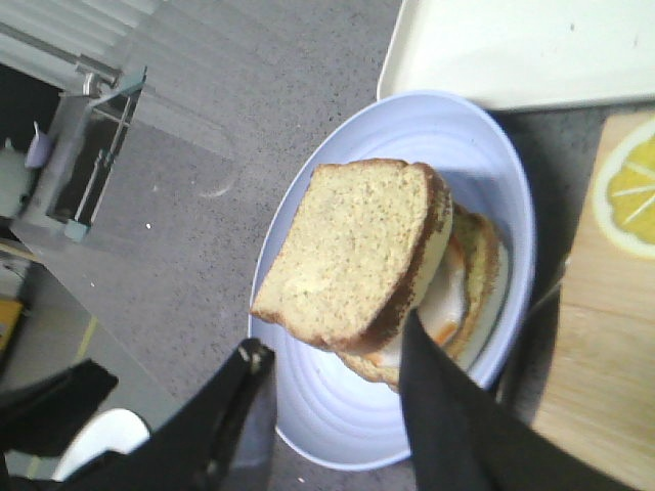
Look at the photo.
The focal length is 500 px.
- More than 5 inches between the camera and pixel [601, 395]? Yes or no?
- Yes.
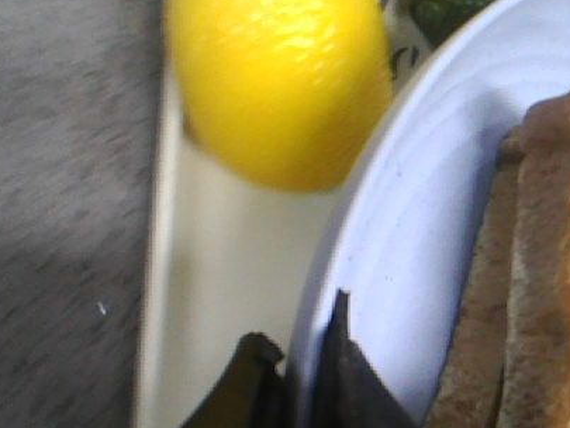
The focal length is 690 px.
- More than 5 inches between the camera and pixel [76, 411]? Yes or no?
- Yes.
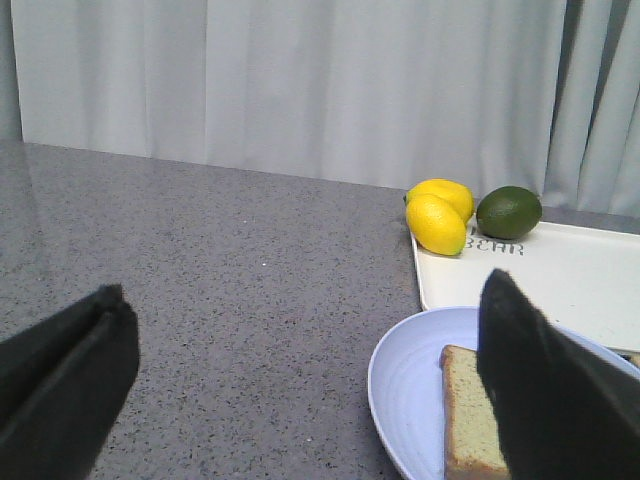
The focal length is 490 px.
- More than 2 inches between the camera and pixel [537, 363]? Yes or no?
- Yes.
